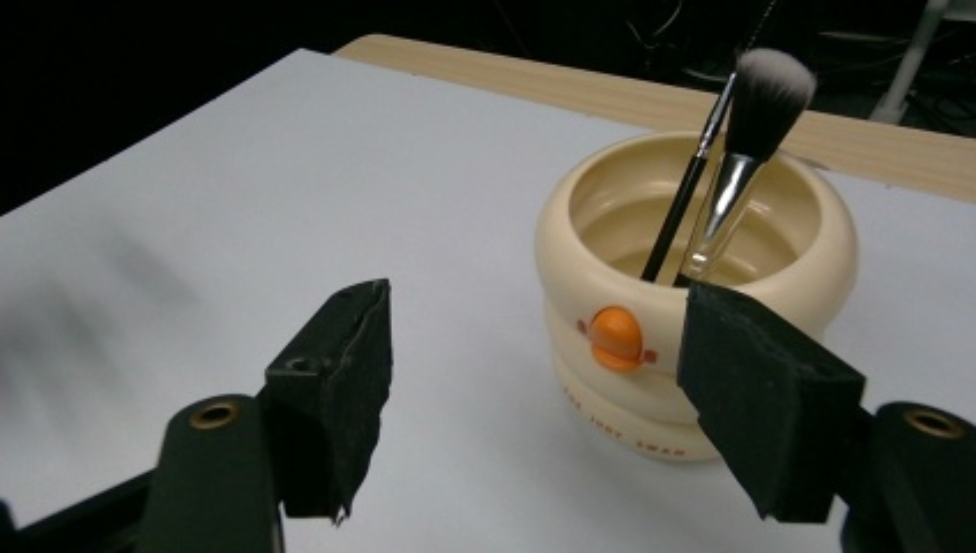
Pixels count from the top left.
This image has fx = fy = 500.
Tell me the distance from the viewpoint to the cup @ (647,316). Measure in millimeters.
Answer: Approximately 143 millimeters.
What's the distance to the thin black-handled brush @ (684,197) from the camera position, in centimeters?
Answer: Roughly 19.1 centimeters.
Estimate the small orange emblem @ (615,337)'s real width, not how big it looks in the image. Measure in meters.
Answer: 0.015 meters, roughly.
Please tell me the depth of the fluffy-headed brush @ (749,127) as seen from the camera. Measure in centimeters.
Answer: The camera is 16.6 centimeters from the fluffy-headed brush @ (749,127).
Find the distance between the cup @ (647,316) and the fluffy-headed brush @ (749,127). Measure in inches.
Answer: My estimate is 3.0 inches.
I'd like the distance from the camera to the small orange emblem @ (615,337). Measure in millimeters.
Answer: Approximately 146 millimeters.
